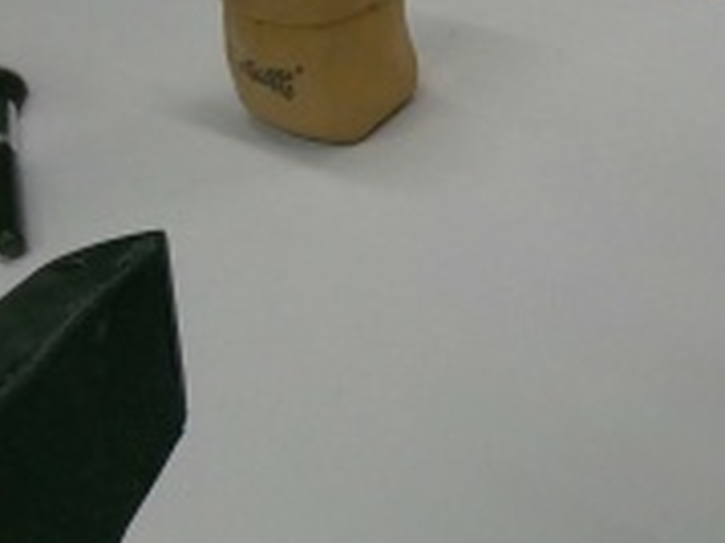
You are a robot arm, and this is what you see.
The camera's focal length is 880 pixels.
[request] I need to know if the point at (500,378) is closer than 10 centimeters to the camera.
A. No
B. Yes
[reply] A
